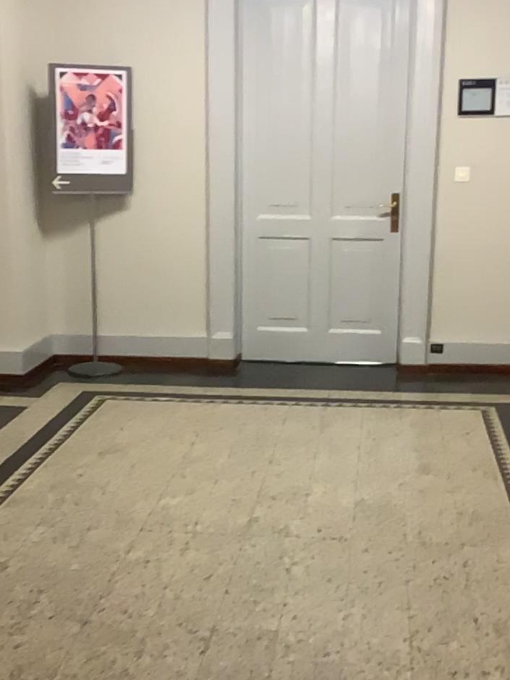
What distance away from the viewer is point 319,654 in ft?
10.9

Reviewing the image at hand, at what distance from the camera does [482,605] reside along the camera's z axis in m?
3.66

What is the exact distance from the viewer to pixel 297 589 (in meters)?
3.78

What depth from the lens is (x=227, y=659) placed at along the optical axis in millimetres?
3280

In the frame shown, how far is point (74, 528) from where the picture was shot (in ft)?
14.1

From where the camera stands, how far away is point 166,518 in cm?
442
